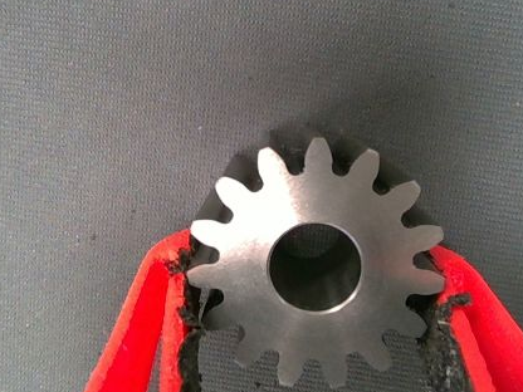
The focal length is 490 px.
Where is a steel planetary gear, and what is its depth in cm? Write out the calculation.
Location: (322, 308)
Endpoints: (313, 358), (319, 138)
Size in the image = √((319 − 313)² + (358 − 138)²) = 220 px
Actual size ≈ 3.6 cm
Distance from the camera = focal length × actual size / size in the image = 490 × 3.6 / 220 = 8.0 cm
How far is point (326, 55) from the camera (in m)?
0.097
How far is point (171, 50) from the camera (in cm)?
9.8
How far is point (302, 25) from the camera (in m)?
0.096
